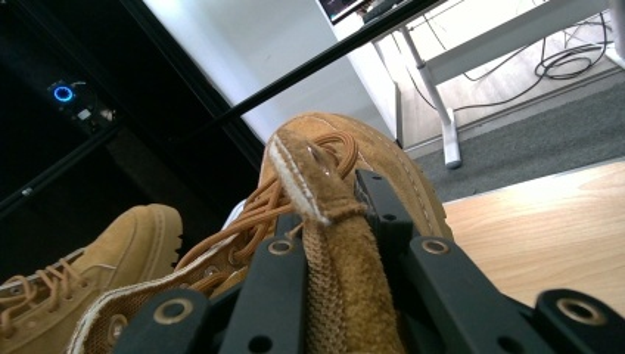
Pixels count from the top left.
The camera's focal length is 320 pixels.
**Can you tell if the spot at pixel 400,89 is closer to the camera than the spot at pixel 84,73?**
no

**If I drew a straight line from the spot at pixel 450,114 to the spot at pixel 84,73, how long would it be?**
Going straight from the spot at pixel 450,114 to the spot at pixel 84,73 covers 1.74 m.

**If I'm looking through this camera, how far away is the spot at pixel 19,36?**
The camera is separated from the spot at pixel 19,36 by 1.14 m.

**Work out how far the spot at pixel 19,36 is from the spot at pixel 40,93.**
The direct distance between the spot at pixel 19,36 and the spot at pixel 40,93 works out to 0.21 m.

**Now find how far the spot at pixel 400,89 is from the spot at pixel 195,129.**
distance from the spot at pixel 195,129 to the spot at pixel 400,89 is roughly 1.59 m

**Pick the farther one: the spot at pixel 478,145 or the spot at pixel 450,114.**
Comparing the spot at pixel 450,114 and the spot at pixel 478,145, the more distant object is the spot at pixel 450,114.

